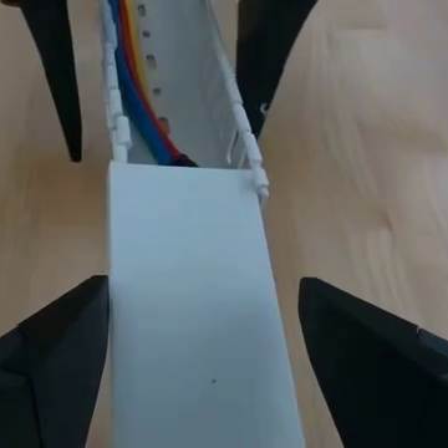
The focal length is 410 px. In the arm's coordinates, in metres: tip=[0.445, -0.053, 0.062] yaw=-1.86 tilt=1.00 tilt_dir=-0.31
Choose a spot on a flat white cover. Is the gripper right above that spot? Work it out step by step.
Flat white cover: pixel (189, 311)
Spot straight below the gripper: (203, 296)
Offset right in the picture ≈ -0.004 m
Offset up in the picture ≈ -0.005 m
Picture right, in the arm's axes = (cos(yaw), sin(yaw)) = (cos(-1.86), sin(-1.86)) = (-0.285, -0.958)
Picture up, in the arm's axes = (-sin(yaw), cos(yaw)) = (0.958, -0.285)
Move = offset right * picture right + offset up * picture up = -0.004 * (-0.285, -0.958) + (-0.005) * (0.958, -0.285) = (-0.004, 0.005) m
New position = tip + move = (0.445, -0.053) + (-0.004, 0.005) = (0.441, -0.048) m
Distance to move = sqrt((-0.004)^2 + 0.005^2) = 0.006 m
Lined up (within 0.02 m)? 0.006 < 0.02, so yes
